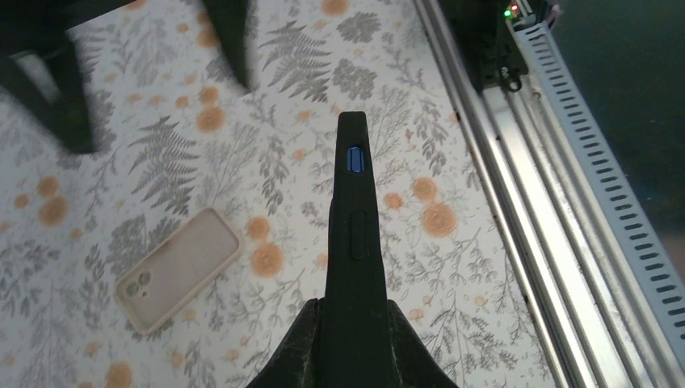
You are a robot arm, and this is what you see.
Prompt: depth of the cream phone case
Report lengths in mm. Return JSON.
Response: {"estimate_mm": 417}

